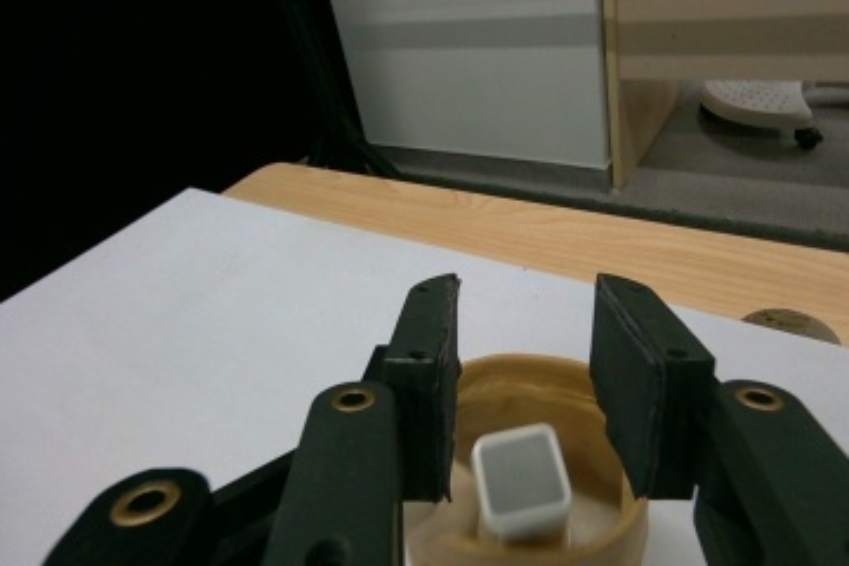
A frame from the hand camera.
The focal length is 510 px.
Suppose someone insists the cup is not farther from the camera than the white rectangular block at (522, 479). Are they right or wrong?
Options: wrong | right
wrong
Does `assert z(the white rectangular block at (522, 479)) <= z(the cup)` pass, with z the distance along the camera's optical axis?
Options: no | yes
yes
